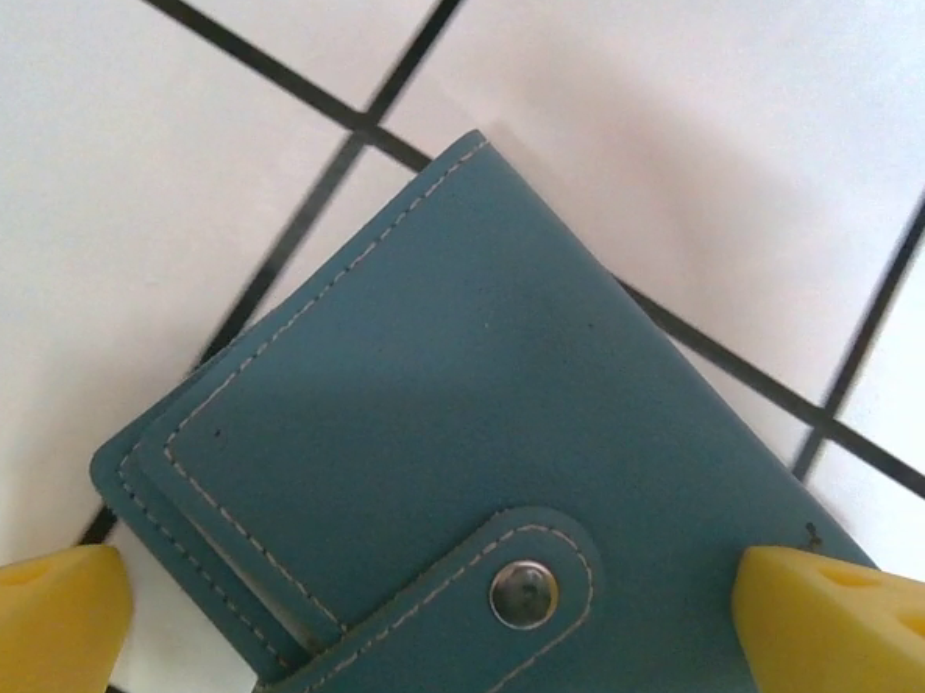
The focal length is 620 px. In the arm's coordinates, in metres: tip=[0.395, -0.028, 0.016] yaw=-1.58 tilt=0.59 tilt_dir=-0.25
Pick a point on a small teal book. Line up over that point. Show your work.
Small teal book: at (457, 411)
Going straight down, the gripper lands at: (432, 576)
Error right in the picture: about 0.003 m
Error up in the picture: about 0.025 m
Picture right, in the arm's axes = (cos(yaw), sin(yaw)) = (cos(-1.58), sin(-1.58)) = (-0.009, -1.000)
Picture up, in the arm's axes = (-sin(yaw), cos(yaw)) = (1.000, -0.009)
Move = error right * picture right + error up * picture up = 0.003 * (-0.009, -1.000) + 0.025 * (1.000, -0.009) = (0.025, -0.003) m
Target = tip + move = (0.395, -0.028) + (0.025, -0.003) = (0.420, -0.031) m
Distance to move = sqrt(0.025^2 + (-0.003)^2) = 0.025 m
Already lined up (within 0.02 m)? 0.025 >= 0.02, so no
